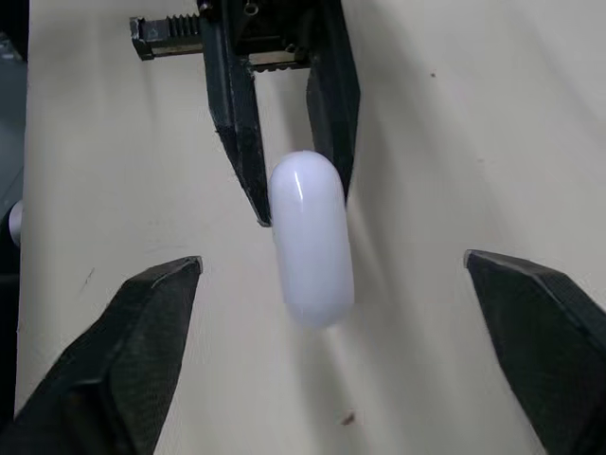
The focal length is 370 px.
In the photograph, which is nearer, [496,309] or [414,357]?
[496,309]

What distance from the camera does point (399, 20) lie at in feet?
0.73

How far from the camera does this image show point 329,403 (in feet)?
0.54

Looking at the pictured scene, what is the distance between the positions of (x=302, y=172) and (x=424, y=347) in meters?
0.11

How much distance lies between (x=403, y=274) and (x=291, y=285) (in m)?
0.10

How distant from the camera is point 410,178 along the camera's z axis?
19.3cm

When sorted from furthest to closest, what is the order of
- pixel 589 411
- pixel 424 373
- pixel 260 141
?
pixel 424 373, pixel 260 141, pixel 589 411

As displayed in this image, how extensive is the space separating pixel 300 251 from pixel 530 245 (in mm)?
135

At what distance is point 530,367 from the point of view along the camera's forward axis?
7.3 cm

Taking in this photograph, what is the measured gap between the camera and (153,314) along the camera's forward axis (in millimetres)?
71

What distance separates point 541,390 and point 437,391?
9.5cm

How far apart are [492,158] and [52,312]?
0.25 metres

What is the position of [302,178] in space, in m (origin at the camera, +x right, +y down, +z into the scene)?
(-0.001, -0.012, 0.093)

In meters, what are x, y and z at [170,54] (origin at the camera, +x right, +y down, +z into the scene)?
(-0.055, -0.069, 0.148)

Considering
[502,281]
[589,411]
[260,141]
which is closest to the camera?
[589,411]

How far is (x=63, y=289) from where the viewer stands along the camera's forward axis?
198 mm

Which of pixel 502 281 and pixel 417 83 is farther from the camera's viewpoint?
pixel 417 83

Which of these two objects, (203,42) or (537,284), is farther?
(203,42)

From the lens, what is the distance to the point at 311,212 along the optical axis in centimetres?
9.2

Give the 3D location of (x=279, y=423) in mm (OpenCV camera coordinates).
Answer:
(-12, 88, 163)

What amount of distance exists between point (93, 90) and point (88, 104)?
11 millimetres

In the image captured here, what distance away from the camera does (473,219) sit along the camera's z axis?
18.1 centimetres

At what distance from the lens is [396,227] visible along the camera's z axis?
185 mm
